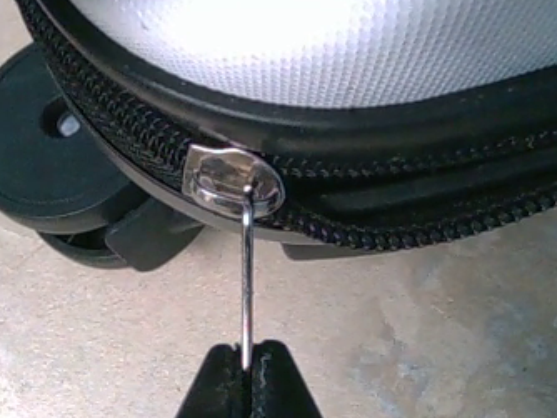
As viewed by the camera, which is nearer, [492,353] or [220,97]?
[220,97]

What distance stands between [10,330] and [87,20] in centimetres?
13.8

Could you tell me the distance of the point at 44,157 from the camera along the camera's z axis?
0.15 meters

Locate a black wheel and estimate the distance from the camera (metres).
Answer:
[40,150], 0.152 metres

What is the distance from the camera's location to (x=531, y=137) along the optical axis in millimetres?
85

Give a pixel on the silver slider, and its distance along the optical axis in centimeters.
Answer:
(232, 174), 9.0 centimeters

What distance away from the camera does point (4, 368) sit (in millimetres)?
194

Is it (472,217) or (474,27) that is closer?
(474,27)

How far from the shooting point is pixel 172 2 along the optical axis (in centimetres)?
7.6

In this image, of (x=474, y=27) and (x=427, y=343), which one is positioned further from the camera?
(x=427, y=343)

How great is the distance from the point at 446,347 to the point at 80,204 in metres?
0.11

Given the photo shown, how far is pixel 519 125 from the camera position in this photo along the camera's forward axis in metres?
0.08

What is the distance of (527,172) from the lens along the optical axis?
0.295 ft

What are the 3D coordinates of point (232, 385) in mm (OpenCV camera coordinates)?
(-6, 21, 79)

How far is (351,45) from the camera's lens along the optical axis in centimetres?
7.5

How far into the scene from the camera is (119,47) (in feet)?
0.28

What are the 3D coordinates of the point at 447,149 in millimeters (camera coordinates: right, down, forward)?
(21, -8, 84)

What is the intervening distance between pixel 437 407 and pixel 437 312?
0.082 ft

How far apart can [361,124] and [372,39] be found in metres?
0.01
